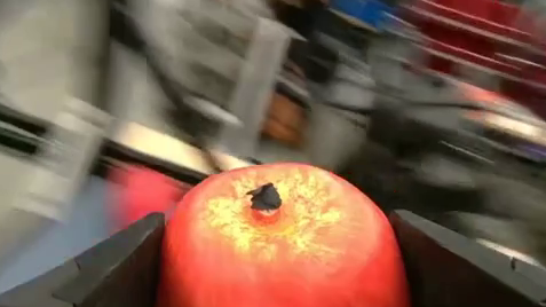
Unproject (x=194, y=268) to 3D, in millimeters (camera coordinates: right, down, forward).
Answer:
(-18, 26, 83)

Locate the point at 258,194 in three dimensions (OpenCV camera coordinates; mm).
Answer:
(-4, 11, 97)

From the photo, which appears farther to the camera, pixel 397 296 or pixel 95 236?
pixel 95 236

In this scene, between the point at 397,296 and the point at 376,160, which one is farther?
the point at 376,160

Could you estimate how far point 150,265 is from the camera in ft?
0.284

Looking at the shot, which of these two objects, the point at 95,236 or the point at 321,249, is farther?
the point at 95,236

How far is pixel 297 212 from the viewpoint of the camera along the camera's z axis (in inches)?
3.71

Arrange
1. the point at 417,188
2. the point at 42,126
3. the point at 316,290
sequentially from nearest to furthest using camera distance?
the point at 316,290
the point at 417,188
the point at 42,126

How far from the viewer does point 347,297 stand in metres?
0.080

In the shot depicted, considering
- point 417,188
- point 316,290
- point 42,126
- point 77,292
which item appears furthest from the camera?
point 42,126

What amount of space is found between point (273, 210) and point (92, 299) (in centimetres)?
4.6

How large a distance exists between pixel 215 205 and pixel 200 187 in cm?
1.1

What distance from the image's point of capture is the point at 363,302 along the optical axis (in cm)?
8.1

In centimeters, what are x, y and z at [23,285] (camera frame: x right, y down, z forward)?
(-4.3, 2.3, 5.9)

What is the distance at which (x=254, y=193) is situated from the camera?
0.321 feet

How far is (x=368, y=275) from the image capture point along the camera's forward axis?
0.275ft

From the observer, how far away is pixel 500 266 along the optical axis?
0.073 metres

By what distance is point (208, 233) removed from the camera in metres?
0.089

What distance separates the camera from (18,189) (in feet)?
1.424

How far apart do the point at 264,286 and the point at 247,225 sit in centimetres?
1.7

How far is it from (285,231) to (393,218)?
0.034 metres
